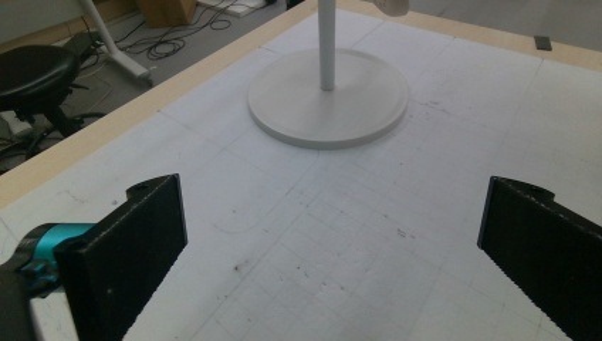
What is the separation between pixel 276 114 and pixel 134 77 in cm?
158.2

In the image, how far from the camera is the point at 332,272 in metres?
0.25

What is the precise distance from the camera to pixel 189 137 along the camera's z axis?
37.4cm

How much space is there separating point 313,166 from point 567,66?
399 millimetres

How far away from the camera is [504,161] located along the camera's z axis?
32.1 cm

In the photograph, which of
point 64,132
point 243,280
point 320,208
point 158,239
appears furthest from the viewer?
point 64,132

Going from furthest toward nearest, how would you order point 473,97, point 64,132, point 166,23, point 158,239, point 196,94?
1. point 166,23
2. point 64,132
3. point 196,94
4. point 473,97
5. point 158,239

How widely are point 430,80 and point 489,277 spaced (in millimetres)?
277

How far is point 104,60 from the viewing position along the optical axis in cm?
178.5

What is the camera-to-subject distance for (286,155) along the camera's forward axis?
1.126 ft

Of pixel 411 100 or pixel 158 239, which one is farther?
pixel 411 100

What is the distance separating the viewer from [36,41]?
5.445ft

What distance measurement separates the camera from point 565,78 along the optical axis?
1.341 ft

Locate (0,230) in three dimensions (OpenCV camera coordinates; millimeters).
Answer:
(-291, 58, 297)

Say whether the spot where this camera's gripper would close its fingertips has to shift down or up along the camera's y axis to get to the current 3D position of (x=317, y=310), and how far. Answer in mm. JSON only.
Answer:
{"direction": "down", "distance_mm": 99}

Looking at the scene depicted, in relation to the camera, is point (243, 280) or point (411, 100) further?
point (411, 100)

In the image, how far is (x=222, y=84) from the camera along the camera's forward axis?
1.457 ft

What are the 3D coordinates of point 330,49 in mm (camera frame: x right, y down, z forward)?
(34, -141, 358)

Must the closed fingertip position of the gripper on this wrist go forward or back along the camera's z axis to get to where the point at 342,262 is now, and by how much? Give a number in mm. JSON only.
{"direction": "forward", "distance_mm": 145}

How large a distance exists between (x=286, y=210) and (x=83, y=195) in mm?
217

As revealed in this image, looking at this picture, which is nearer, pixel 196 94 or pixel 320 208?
pixel 320 208

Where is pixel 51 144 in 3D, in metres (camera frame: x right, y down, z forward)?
(-1.004, -0.106, 1.231)

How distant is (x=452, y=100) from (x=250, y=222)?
0.970ft

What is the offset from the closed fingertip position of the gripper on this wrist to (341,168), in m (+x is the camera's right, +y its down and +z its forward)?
(0.033, -0.010, 0.214)

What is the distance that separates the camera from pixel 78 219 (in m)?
0.30

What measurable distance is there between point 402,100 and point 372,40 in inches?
6.92

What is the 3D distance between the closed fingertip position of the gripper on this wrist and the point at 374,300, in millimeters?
161
